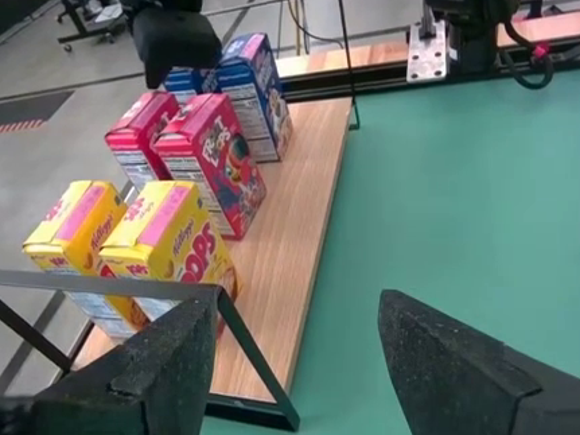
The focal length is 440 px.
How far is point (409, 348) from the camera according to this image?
89mm

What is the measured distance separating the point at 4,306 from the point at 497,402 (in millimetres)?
340

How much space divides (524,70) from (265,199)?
37.5cm

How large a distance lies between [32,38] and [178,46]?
547.7cm

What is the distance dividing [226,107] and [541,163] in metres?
0.325

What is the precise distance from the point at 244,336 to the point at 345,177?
321 mm

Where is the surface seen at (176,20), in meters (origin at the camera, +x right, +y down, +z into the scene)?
(-0.084, -0.145, 0.320)

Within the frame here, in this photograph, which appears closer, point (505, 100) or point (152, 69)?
point (152, 69)

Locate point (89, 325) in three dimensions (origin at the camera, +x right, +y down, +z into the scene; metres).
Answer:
(-0.195, 0.105, 0.407)

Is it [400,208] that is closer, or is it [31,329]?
[31,329]

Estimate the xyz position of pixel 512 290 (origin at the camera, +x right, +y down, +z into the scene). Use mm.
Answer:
(184, 61, 373)

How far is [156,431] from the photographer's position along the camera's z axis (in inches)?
2.41

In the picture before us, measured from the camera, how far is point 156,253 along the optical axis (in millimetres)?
270

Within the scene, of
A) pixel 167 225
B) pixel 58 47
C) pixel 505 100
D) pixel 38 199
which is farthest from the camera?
pixel 58 47

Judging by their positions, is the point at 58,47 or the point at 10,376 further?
the point at 58,47

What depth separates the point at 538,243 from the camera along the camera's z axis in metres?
0.399

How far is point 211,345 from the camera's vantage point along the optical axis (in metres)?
0.095

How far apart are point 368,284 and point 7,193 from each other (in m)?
2.675

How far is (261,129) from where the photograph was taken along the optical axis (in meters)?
0.475

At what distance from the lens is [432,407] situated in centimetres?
8.0

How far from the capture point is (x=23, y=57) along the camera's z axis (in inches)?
168.25

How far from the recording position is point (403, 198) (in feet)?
1.565

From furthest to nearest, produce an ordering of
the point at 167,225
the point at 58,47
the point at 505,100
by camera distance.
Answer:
the point at 58,47
the point at 505,100
the point at 167,225
